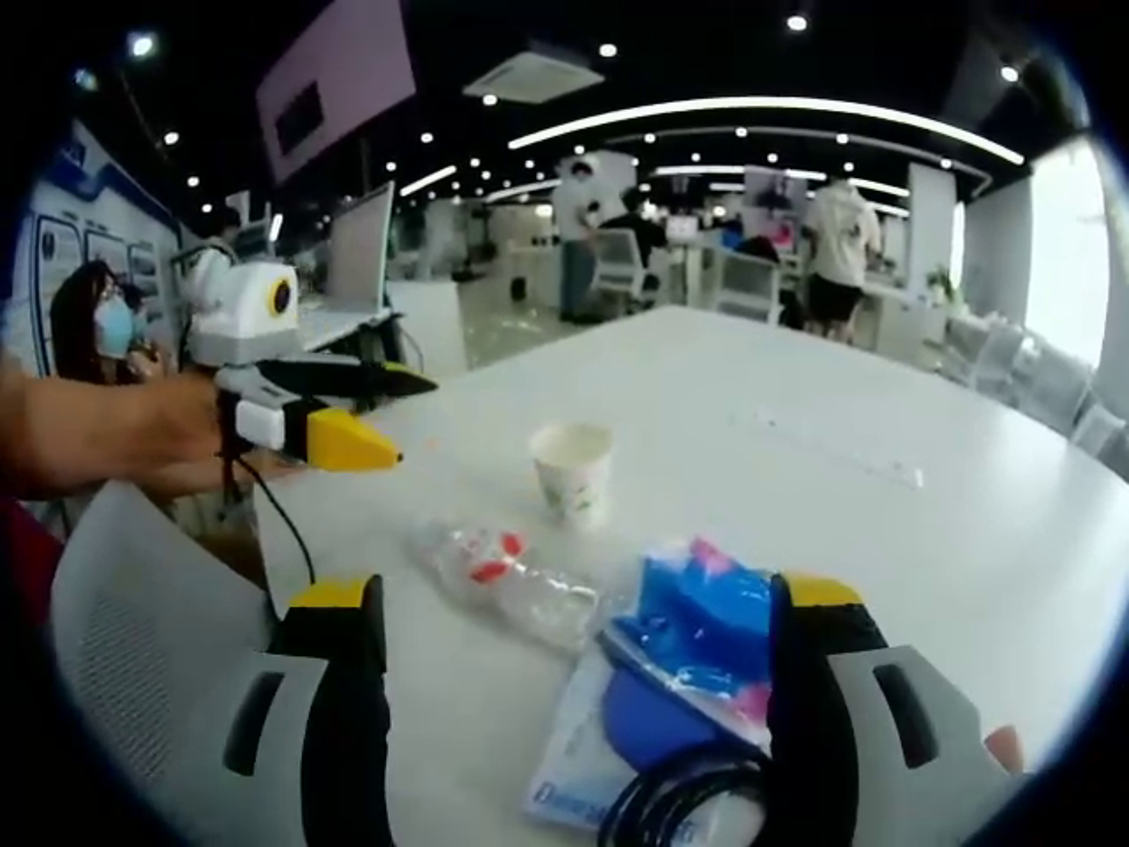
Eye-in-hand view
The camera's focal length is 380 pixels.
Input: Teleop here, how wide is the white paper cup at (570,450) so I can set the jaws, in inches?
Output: 2.3 in
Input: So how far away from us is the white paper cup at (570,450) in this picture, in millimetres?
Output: 330 mm
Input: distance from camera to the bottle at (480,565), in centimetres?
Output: 23.6 cm
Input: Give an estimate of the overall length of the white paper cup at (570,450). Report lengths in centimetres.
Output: 9.2 cm
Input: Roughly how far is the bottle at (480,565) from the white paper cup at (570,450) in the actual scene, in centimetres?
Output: 13.3 cm
